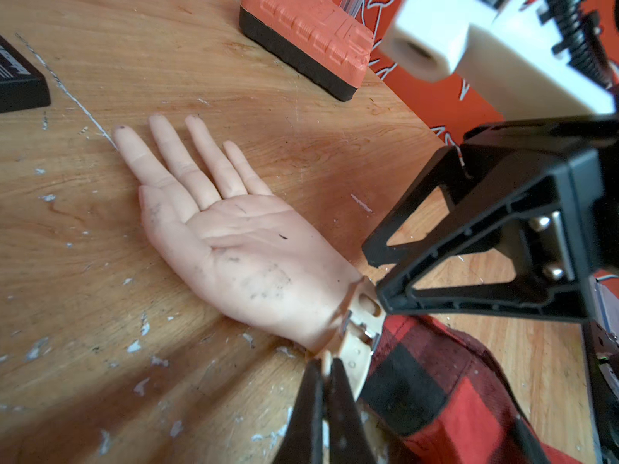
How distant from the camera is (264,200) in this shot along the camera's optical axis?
0.184 metres

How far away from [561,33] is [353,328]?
138mm

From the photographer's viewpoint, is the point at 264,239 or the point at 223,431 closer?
the point at 223,431

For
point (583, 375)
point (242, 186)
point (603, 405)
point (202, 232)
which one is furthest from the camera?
point (583, 375)

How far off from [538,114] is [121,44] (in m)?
0.324

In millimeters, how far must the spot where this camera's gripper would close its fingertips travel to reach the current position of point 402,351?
61

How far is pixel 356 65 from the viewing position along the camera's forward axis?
14.07 inches

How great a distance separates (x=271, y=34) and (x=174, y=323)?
37.1 cm

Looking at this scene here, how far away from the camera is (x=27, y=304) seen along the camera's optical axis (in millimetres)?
120

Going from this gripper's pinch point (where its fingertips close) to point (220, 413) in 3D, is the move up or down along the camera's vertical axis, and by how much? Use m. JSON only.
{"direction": "down", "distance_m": 0.032}

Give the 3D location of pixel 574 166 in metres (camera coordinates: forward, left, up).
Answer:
(0.082, -0.090, 0.021)

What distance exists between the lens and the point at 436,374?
134 millimetres

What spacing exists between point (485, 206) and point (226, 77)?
0.296 meters

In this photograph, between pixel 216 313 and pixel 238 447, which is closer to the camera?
pixel 238 447

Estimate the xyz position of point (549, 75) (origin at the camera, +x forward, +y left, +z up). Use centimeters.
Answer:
(9.0, -9.0, 5.5)

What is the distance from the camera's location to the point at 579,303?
0.097m

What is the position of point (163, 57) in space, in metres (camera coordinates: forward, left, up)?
(0.261, 0.143, 0.161)

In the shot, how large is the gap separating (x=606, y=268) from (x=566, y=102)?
0.061 metres

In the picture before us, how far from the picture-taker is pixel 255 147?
0.247 meters

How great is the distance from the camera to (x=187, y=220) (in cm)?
15.1

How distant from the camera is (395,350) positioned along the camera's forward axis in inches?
5.43

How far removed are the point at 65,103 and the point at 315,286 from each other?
0.203 m

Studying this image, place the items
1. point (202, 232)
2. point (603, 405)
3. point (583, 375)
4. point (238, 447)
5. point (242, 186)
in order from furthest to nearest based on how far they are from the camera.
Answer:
point (583, 375)
point (603, 405)
point (242, 186)
point (202, 232)
point (238, 447)

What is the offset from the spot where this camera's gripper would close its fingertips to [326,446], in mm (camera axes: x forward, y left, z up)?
(20, -2, -41)

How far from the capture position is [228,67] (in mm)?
307

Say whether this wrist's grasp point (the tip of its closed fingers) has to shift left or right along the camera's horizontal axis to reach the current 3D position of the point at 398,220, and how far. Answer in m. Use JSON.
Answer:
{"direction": "right", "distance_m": 0.049}

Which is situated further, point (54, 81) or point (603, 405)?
point (603, 405)
